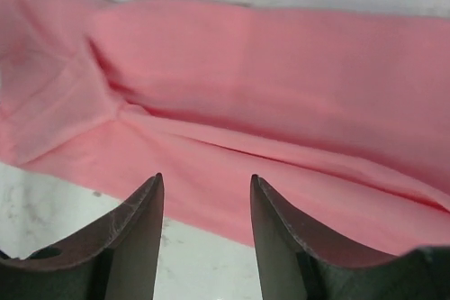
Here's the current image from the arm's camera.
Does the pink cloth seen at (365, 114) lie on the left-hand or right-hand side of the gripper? right
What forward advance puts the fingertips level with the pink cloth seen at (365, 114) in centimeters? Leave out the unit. 7.9
